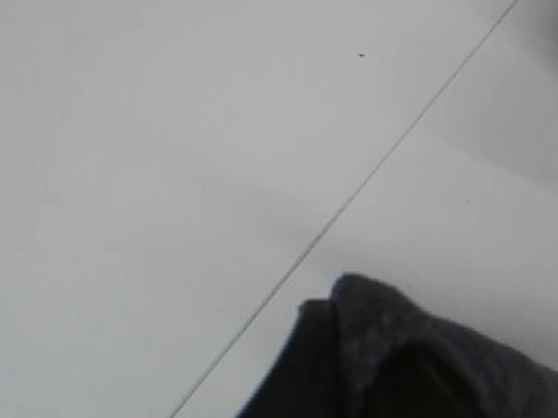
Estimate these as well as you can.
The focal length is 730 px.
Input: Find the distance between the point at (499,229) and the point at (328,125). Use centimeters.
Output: It's about 18.7 cm.
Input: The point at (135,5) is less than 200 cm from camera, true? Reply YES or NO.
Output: YES.
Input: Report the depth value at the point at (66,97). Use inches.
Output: Its depth is about 31.4 in.
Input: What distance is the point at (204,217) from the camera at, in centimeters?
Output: It's 65.8 cm away.
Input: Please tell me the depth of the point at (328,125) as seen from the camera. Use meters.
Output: 0.664 m from the camera.
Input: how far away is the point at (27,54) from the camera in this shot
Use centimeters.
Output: Maybe 85.3 cm.
